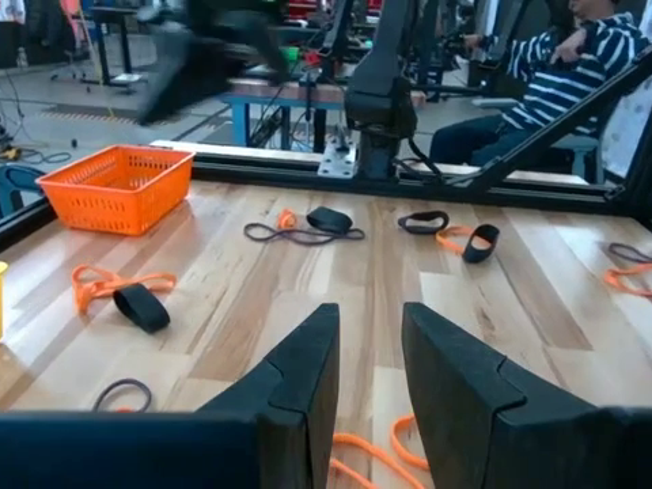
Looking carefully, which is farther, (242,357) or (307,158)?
(307,158)

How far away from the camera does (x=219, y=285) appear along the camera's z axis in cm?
40.2

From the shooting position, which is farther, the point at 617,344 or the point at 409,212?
the point at 409,212

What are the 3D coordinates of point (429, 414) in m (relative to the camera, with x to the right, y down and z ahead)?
(0.020, 0.033, 0.084)

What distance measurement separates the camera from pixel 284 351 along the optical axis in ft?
0.252

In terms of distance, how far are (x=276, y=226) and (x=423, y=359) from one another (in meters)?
0.440

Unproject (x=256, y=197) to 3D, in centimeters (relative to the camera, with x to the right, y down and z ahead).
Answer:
(-9.3, -6.3, 59.2)

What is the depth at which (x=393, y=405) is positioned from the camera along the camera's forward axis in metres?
0.285

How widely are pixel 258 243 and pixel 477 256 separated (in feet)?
0.762

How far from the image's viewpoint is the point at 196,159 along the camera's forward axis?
2.246 ft

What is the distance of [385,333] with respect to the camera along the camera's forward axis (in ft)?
1.154

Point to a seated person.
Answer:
(565,68)

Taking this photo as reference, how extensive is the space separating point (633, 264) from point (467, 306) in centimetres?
23.3

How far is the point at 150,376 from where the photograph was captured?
298mm

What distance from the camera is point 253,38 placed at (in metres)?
0.304

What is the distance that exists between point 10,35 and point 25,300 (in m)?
5.516

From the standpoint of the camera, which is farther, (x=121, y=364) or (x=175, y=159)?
(x=175, y=159)

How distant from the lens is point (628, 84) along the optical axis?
53.3 centimetres
